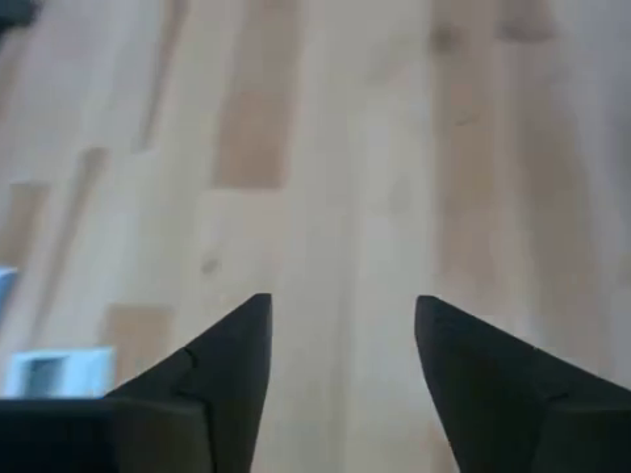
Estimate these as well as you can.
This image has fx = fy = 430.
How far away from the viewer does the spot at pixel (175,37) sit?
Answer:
roughly 0.301 m
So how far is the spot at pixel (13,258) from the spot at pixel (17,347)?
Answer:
roughly 0.054 m
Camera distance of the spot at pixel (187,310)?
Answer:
roughly 0.223 m
